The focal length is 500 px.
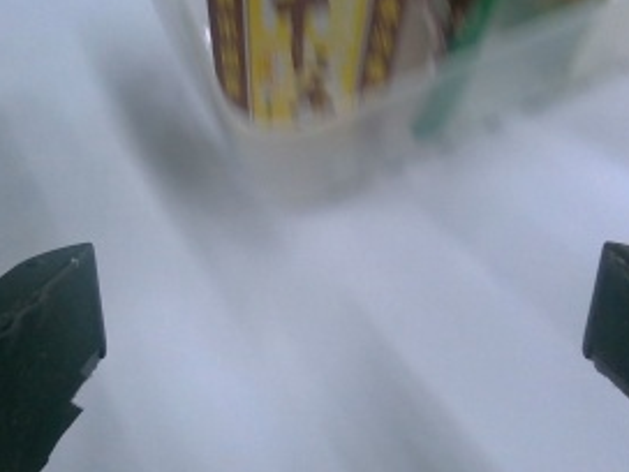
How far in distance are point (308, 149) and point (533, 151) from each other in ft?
0.337

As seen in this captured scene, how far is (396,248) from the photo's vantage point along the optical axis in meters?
0.187

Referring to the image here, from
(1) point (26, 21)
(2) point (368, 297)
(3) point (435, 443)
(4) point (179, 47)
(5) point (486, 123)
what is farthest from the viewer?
(1) point (26, 21)

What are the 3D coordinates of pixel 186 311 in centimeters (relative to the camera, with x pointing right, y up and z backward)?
(-4.5, -2.7, -17.7)

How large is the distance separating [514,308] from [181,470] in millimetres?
119

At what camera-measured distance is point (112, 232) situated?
0.197 meters

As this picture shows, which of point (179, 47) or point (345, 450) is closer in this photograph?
point (345, 450)

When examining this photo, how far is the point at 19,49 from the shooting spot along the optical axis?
27.3 cm

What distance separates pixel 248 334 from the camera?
171 millimetres

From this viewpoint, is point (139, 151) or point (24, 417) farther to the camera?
point (139, 151)

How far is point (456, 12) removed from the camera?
0.180m

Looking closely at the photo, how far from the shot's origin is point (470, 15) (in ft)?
0.589

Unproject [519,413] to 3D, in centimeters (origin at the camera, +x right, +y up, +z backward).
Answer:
(6.2, -5.3, -15.4)

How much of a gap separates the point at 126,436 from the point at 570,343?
0.144m

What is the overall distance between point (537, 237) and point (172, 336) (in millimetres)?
136

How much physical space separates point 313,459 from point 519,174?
0.437ft

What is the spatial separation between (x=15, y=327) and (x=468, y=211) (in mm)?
165

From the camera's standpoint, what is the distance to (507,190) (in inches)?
7.82

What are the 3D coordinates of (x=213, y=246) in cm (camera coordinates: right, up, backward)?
(-3.9, -0.4, -19.2)

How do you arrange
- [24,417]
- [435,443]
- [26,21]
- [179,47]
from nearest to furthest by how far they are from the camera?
[24,417]
[435,443]
[179,47]
[26,21]

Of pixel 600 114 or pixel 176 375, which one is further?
pixel 600 114

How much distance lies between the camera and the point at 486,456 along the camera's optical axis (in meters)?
0.147

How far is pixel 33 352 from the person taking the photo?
66 millimetres
